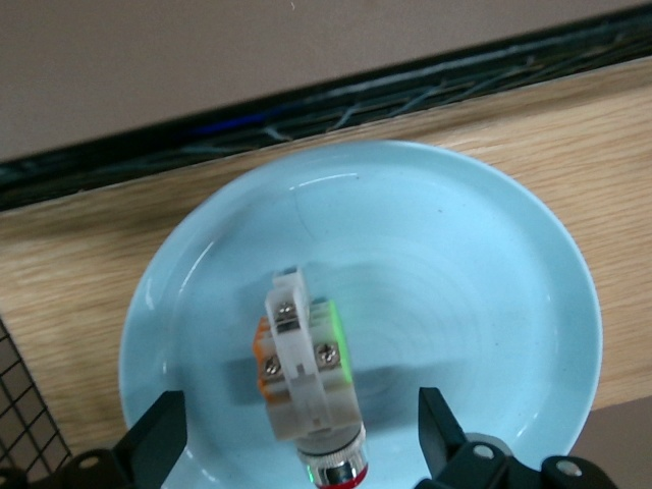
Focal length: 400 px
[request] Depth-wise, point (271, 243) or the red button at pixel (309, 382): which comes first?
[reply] The red button at pixel (309, 382) sits closer.
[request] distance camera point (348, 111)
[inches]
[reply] 4.6 inches, roughly.
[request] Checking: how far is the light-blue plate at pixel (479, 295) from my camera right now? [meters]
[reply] It's roughly 0.166 meters from the lens.
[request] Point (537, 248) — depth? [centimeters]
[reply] The camera is 15.8 centimeters from point (537, 248).
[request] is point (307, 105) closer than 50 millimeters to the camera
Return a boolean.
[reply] false
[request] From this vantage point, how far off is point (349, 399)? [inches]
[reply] Roughly 5.2 inches from the viewpoint.
